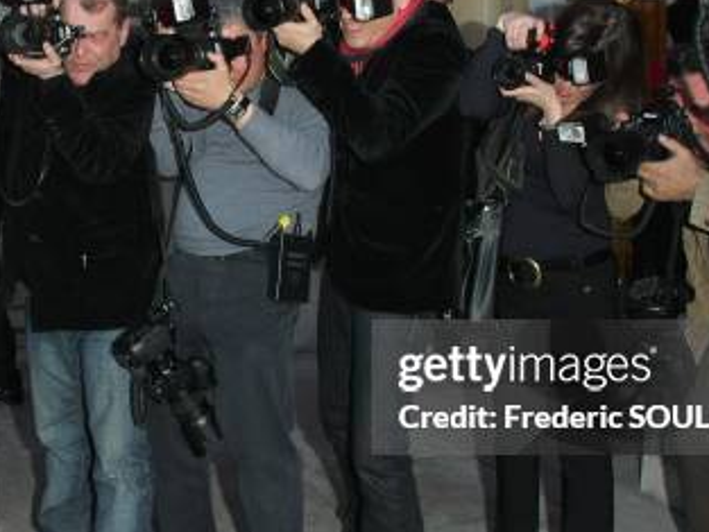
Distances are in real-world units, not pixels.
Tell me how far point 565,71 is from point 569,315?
625 mm

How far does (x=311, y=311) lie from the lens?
7.97 metres

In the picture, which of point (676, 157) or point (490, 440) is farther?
point (490, 440)

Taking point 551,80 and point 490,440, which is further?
point 490,440

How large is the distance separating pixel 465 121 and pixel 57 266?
1.13 metres

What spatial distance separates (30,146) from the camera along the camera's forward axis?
157 inches

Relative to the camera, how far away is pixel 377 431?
12.9 feet

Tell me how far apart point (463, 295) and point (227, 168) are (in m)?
0.70

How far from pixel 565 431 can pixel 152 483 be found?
1.13 meters

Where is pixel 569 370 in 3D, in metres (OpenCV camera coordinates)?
(0.56, 0.27, 4.18)

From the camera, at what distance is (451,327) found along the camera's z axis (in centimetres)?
422

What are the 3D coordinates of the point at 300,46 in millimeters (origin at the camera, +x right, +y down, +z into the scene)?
(-129, -520, 3701)

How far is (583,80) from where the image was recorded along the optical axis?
389cm

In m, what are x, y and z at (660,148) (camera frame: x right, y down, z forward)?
(0.75, -0.29, 3.93)

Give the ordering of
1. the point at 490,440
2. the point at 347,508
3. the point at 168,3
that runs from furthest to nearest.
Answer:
the point at 490,440 > the point at 347,508 > the point at 168,3

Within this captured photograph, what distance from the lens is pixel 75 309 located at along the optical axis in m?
4.06

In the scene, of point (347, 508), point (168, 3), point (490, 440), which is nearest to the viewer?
point (168, 3)

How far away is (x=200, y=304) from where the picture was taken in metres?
3.97

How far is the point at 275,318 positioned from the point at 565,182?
81cm

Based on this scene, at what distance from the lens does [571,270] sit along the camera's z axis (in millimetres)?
4053

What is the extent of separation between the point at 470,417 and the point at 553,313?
1946mm

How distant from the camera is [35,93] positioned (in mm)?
3939
